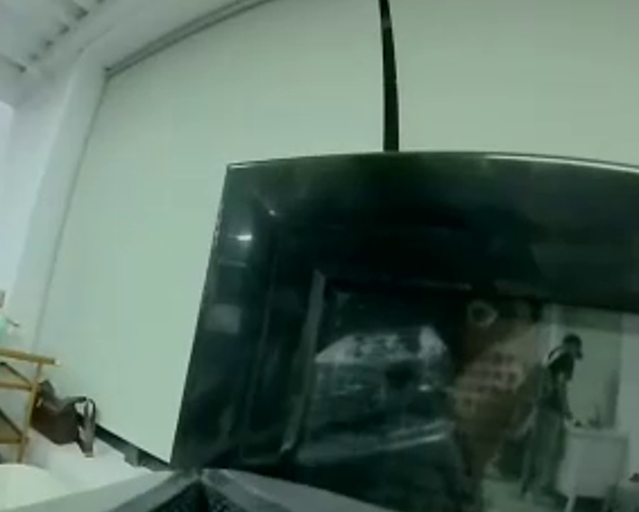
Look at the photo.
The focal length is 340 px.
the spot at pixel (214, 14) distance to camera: 1.5 meters
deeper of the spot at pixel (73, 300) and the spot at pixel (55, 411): the spot at pixel (73, 300)
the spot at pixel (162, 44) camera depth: 1.7 meters
